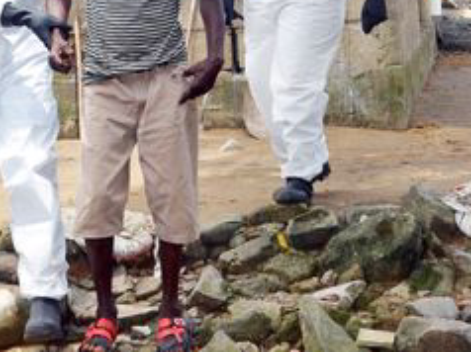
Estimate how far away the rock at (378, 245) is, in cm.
492.2
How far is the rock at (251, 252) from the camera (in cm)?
504.3
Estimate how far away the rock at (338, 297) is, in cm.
472.3
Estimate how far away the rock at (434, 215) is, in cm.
518.0
